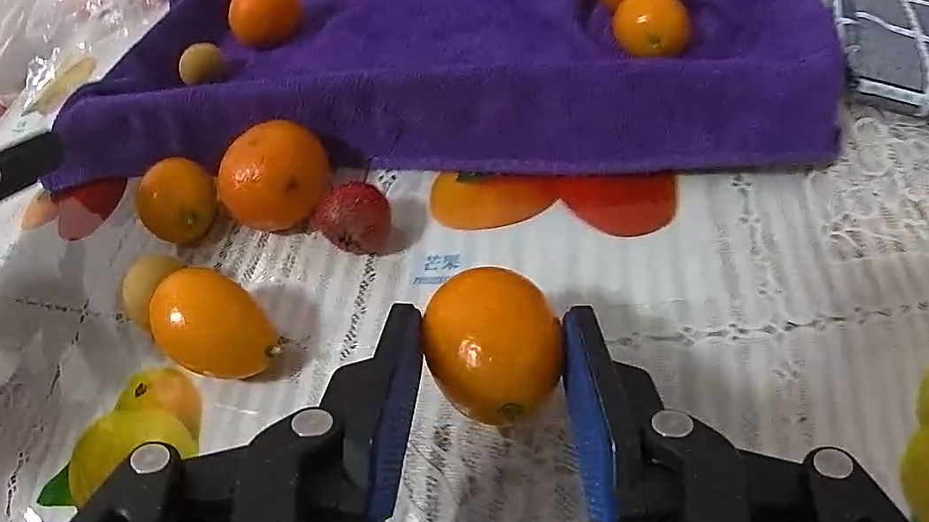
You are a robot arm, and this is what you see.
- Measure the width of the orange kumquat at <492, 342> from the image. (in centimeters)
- ~2.9 cm.
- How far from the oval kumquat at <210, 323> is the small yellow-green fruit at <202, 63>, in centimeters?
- ~17.7 cm.
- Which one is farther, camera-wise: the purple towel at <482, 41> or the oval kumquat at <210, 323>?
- The purple towel.
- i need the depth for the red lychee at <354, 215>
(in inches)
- ~6.4 in.
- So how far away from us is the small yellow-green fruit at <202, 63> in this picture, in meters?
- ~0.257 m.
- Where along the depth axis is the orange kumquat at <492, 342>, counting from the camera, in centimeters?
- ~10.7 cm.
